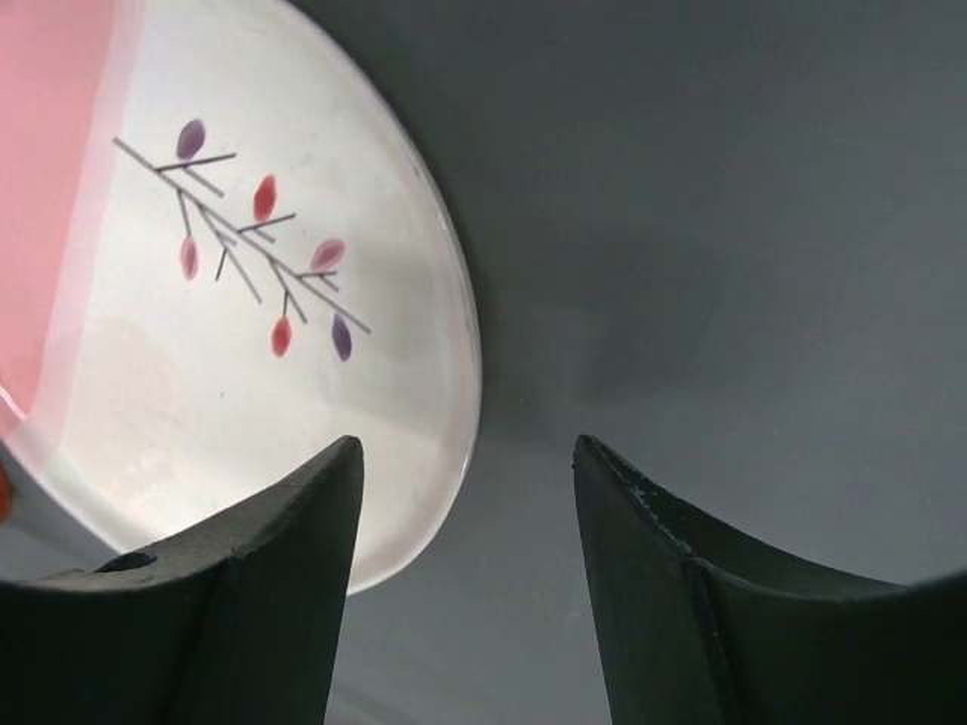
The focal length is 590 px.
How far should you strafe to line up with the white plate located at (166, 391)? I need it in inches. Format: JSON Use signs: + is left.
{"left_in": 4.2}

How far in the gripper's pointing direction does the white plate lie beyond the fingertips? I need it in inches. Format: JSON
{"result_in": 1.8}

